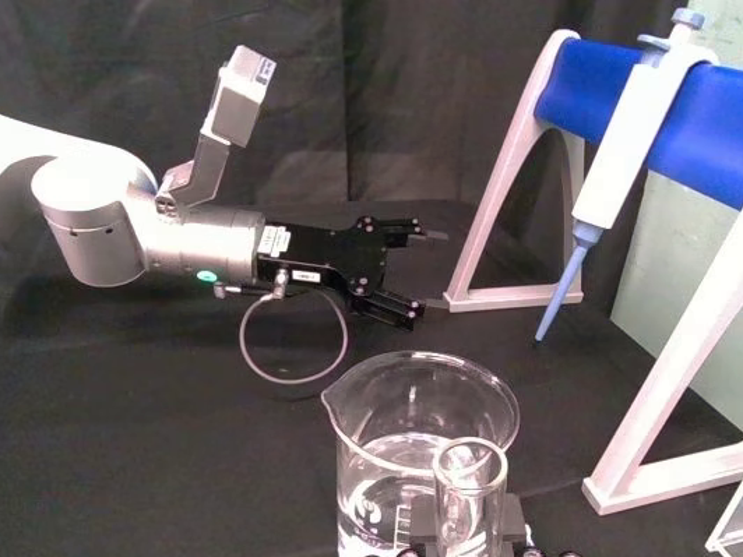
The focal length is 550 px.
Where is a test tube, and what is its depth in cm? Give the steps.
Pixel: (469, 520)
Edges: (437, 530), (500, 530)
Apparent size = 500 − 437 = 63 px
Real size ≈ 1.6 cm
Distance = focal length × real size / apparent size = 550 × 1.6 / 63 = 14.0 cm
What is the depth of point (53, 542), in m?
0.32
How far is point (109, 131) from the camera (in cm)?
71.4
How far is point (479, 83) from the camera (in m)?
0.81
